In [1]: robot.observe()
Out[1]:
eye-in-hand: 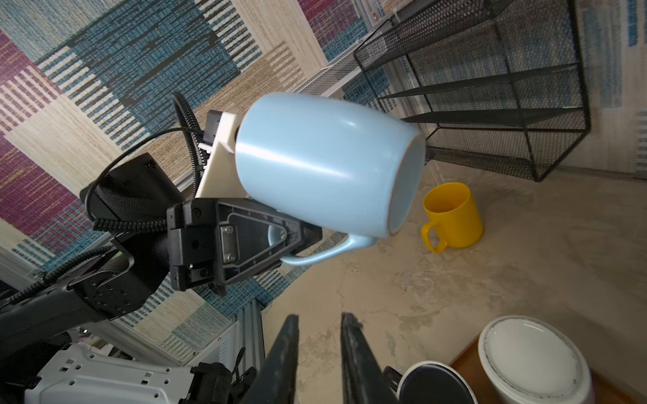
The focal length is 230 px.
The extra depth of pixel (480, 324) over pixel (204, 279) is 15.3 centimetres.
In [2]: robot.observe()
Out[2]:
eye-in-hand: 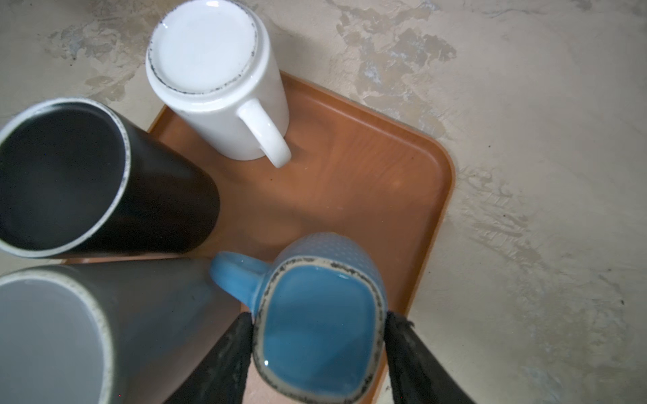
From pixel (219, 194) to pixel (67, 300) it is 13.0 centimetres.
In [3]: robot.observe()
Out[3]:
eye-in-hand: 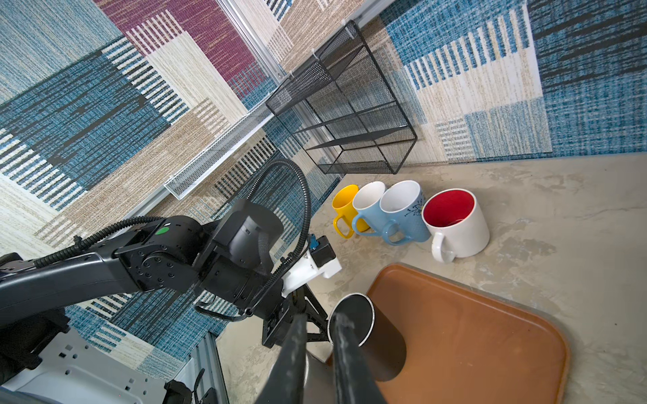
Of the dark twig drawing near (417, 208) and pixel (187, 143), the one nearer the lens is the dark twig drawing near (417, 208).
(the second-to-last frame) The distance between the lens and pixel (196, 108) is 14.0 centimetres.
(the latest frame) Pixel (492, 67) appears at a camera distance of 41.1 centimetres.
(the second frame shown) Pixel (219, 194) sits 20.9 centimetres from the camera.
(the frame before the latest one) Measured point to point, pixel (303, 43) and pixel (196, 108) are 15.7 centimetres apart.
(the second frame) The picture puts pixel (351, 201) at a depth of 20.4 centimetres.
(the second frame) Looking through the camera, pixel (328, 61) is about 23.7 centimetres away.
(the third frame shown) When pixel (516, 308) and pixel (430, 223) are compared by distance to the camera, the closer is pixel (516, 308).
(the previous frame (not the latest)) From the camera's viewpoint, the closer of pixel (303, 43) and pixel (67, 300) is pixel (67, 300).
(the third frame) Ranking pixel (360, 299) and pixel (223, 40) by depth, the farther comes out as pixel (223, 40).
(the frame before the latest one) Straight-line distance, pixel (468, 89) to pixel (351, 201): 16.0 centimetres.
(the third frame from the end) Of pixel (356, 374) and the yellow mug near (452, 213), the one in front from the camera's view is pixel (356, 374).
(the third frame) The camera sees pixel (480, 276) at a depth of 35.5 centimetres.
